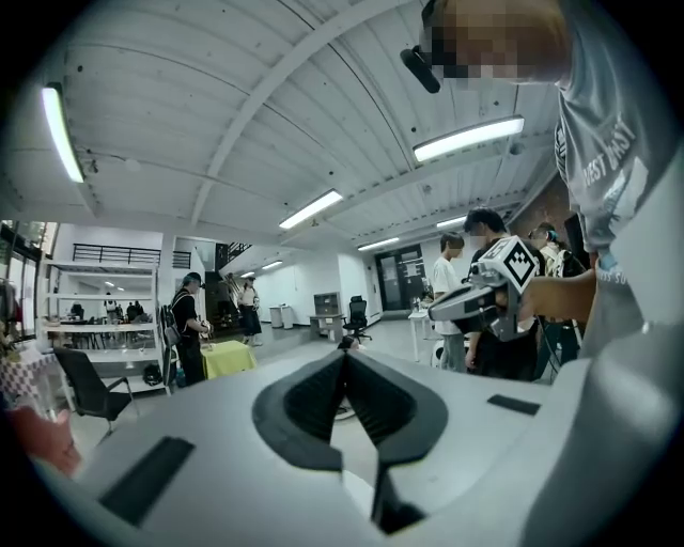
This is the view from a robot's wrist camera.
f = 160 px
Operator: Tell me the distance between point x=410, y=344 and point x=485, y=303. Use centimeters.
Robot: They're about 319.9 centimeters apart.
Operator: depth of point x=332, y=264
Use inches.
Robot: Point x=332, y=264 sits about 165.9 inches away.
